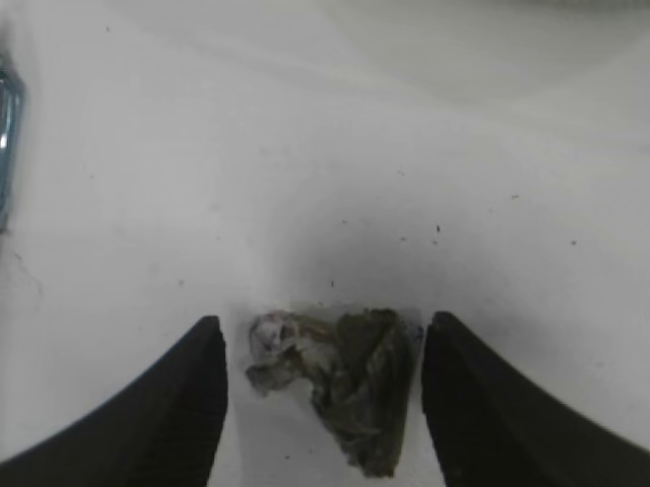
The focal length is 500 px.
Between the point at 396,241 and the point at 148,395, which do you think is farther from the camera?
the point at 396,241

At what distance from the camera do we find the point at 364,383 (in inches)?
4.06

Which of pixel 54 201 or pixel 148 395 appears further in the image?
pixel 54 201

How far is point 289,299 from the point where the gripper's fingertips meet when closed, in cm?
1.5

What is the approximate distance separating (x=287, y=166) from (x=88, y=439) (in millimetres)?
82

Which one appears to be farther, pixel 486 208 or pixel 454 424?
pixel 486 208

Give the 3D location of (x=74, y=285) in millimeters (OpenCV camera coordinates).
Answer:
(-68, 17, 136)

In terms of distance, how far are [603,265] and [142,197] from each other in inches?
4.79

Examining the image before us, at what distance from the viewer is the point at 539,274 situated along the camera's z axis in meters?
0.128

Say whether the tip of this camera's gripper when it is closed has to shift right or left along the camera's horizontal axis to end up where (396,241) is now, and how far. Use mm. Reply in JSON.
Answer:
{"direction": "right", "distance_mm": 19}

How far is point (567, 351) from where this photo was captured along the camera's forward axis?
127mm

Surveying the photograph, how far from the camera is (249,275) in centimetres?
13.3

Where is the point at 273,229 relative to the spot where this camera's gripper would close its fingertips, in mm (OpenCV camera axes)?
(-13, -24, 12)

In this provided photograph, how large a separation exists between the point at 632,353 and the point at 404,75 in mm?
91

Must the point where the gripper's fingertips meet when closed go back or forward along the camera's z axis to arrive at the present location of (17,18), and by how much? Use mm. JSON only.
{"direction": "forward", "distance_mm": 18}

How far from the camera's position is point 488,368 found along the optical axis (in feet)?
0.294

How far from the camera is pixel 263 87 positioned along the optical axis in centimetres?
13.4

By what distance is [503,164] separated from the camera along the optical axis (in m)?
0.130

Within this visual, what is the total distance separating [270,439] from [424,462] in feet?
0.131

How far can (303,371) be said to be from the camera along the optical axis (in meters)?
0.111

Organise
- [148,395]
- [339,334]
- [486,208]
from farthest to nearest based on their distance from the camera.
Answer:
1. [486,208]
2. [339,334]
3. [148,395]

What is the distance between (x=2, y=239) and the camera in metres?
0.138

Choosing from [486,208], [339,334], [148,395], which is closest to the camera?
[148,395]

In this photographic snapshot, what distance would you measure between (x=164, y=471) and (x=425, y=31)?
0.116 m

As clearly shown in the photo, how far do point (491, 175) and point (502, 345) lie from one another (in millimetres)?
44

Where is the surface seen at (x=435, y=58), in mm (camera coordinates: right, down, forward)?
(28, -44, 132)

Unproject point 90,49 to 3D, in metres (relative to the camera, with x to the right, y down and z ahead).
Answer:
(-0.065, -0.048, 0.138)
